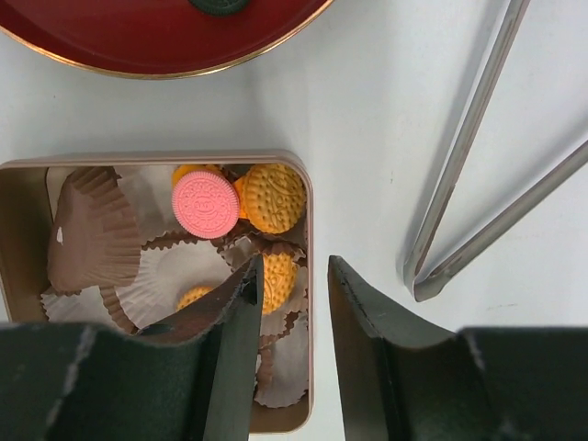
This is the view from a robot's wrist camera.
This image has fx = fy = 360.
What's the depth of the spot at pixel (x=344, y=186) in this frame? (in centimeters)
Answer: 25.5 centimeters
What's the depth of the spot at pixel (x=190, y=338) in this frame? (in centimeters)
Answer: 6.7 centimeters
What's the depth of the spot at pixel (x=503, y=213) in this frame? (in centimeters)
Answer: 25.5 centimeters
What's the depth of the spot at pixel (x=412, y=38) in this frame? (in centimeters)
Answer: 23.1 centimeters
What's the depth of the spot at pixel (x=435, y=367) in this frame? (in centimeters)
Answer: 4.1 centimeters
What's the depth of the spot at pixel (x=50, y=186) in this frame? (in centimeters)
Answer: 24.6 centimeters
